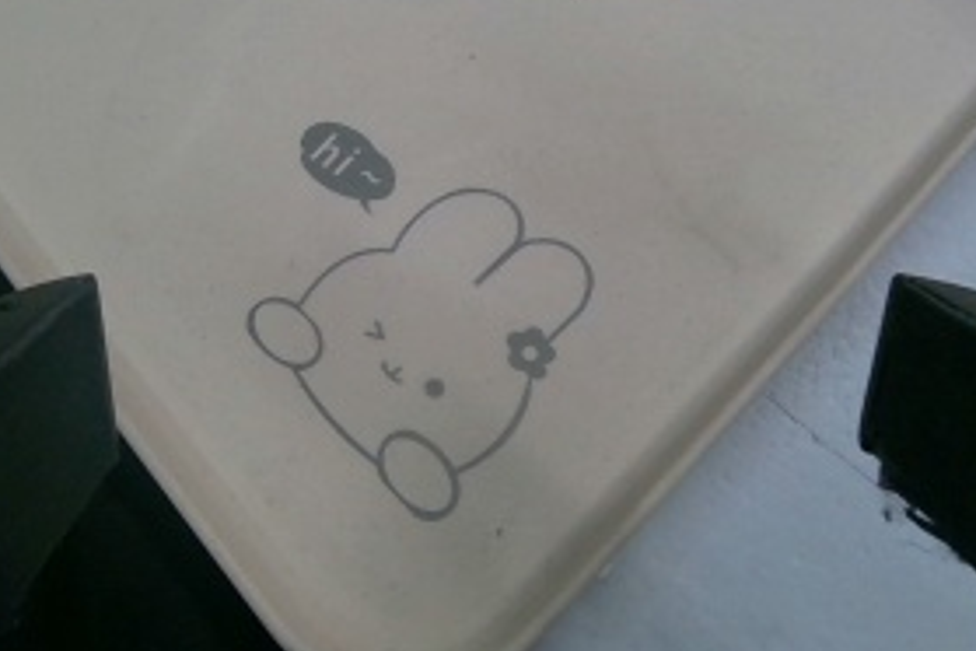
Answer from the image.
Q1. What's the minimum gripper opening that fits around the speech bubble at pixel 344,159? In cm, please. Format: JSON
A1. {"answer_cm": 1.8}

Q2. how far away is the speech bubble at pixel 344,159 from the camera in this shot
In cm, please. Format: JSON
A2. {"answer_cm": 20.8}

